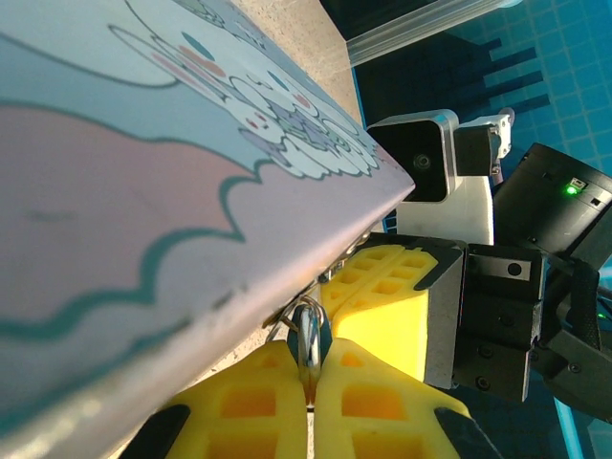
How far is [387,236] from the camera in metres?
0.202

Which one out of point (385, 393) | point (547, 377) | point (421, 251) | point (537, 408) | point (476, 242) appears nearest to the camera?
point (385, 393)

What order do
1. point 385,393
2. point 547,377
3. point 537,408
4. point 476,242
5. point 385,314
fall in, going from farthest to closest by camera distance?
point 537,408 → point 547,377 → point 476,242 → point 385,314 → point 385,393

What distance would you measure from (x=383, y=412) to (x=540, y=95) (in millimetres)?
710

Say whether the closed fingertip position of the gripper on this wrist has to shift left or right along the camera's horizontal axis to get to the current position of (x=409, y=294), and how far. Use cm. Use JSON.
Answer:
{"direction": "right", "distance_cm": 3.6}

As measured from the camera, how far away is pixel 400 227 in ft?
0.685

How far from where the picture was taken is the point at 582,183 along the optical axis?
0.686 ft

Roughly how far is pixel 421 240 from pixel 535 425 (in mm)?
586

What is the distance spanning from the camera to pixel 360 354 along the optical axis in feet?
0.275

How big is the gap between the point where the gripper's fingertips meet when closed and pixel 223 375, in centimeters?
2.7

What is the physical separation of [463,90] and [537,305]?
0.607 metres

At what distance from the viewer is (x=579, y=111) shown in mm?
589

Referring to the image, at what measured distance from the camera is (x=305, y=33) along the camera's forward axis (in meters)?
0.487

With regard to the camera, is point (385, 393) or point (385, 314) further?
point (385, 314)

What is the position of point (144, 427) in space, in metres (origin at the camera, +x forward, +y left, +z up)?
(0.056, 0.024, -0.030)

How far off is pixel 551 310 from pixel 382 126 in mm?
157

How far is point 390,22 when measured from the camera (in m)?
0.696

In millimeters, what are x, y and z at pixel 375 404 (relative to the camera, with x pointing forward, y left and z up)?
(70, -13, -33)

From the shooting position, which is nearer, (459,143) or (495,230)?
(459,143)

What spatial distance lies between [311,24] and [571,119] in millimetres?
440

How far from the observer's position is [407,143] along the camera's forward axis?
0.182m

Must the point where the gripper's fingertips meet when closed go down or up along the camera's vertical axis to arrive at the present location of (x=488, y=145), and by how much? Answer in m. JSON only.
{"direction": "up", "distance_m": 0.072}

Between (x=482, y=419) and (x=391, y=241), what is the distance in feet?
1.883

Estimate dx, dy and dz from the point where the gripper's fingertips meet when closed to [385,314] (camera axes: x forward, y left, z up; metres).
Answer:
(0.038, -0.027, 0.004)

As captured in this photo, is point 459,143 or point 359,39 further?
point 359,39

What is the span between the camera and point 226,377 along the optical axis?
73mm

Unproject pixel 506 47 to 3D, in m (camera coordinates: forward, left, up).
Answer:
(0.640, -0.349, 0.316)
